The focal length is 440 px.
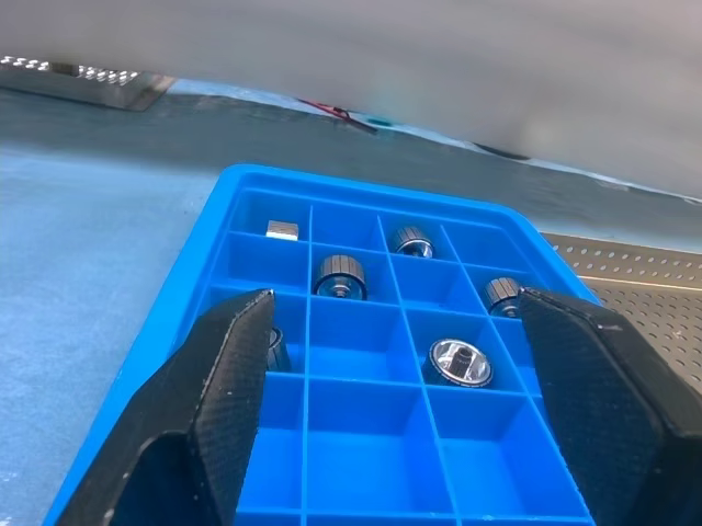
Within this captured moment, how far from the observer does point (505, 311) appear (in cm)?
27.5

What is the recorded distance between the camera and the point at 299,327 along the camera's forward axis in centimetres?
23.8

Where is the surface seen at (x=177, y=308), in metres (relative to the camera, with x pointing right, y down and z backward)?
(-0.070, 0.018, -0.174)

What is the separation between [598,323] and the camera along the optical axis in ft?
0.246

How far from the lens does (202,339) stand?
74 mm

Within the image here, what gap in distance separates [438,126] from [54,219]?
54.1 cm

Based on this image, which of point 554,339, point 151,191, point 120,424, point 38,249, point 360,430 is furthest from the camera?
point 151,191

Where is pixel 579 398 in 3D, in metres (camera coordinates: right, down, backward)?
(0.042, 0.024, -0.077)

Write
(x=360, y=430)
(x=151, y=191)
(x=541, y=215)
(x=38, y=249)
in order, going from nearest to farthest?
(x=360, y=430), (x=38, y=249), (x=151, y=191), (x=541, y=215)

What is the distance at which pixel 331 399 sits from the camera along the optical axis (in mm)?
192

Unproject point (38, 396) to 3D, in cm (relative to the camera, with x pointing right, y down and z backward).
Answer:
(-14.0, 5.9, -19.2)

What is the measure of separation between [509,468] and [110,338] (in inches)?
8.47

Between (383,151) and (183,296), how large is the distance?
0.461 metres

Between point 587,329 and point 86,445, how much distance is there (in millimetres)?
136

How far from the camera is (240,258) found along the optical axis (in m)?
0.271

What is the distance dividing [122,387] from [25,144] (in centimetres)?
38.4

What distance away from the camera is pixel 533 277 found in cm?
28.9

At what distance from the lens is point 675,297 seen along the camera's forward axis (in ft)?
1.294

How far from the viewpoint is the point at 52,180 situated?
1.157ft

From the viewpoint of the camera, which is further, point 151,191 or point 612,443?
point 151,191

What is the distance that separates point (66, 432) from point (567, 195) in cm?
62.1

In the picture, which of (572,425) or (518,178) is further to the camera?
(518,178)
